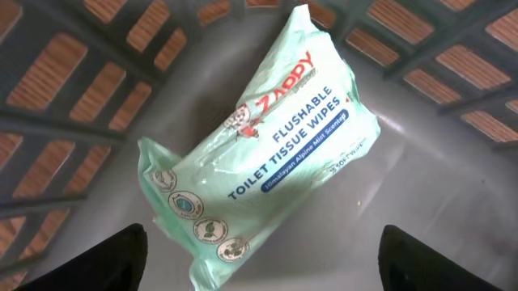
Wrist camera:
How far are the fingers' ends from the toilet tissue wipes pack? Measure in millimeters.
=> 32 mm
